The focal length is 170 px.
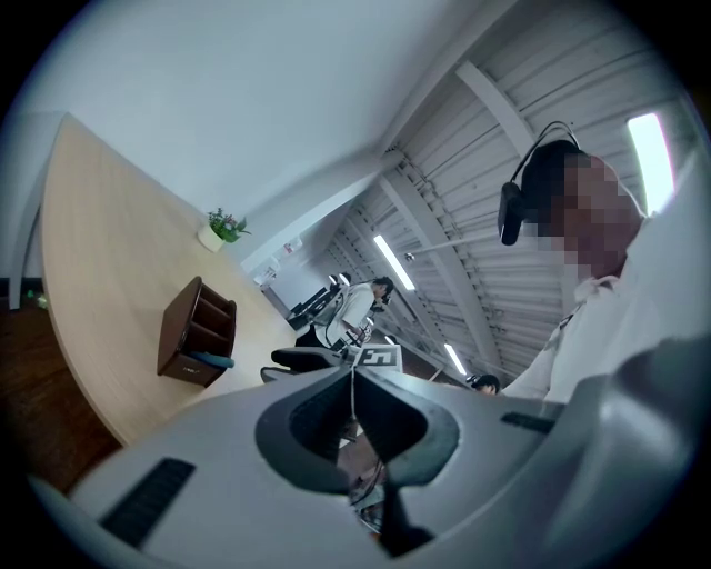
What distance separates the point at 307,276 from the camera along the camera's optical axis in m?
4.705

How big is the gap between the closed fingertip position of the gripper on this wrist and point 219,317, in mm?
311

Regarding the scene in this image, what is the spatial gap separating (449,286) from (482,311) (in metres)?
0.912

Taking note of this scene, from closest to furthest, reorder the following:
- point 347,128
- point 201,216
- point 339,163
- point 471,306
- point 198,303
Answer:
point 198,303
point 201,216
point 347,128
point 339,163
point 471,306

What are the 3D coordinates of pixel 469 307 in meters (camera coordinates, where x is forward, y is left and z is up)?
(2.384, -1.858, -0.367)

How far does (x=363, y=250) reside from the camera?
4.428 metres

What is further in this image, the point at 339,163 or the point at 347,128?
the point at 339,163

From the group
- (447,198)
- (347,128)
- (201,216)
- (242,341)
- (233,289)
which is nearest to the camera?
(242,341)

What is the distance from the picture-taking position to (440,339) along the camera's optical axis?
173.63 inches

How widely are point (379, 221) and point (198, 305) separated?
354.3 centimetres

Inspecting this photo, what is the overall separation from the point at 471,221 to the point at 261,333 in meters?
2.341

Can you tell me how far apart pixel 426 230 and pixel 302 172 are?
5.445 ft

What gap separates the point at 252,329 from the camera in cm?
56.4

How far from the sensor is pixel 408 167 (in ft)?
6.239

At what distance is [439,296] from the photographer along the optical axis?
11.298 feet

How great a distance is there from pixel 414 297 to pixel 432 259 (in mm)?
2063

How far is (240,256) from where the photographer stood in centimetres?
136.6

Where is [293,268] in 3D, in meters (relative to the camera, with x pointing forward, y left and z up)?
(4.595, 1.681, 0.453)

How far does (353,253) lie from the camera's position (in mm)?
4565

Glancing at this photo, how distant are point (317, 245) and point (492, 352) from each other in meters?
4.714

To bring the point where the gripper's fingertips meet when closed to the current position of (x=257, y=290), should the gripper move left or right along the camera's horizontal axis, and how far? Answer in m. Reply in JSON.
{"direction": "left", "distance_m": 0.597}

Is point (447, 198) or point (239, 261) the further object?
point (447, 198)

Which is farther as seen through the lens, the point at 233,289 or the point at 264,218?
the point at 264,218

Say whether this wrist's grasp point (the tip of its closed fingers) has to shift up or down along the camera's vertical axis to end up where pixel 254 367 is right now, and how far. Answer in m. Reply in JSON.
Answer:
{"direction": "down", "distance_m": 0.183}

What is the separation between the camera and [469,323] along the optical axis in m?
2.509

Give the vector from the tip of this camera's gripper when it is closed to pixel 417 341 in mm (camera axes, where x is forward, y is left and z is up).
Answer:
(4642, -1907, -1675)

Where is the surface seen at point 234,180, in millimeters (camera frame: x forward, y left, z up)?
(808, 723, 635)
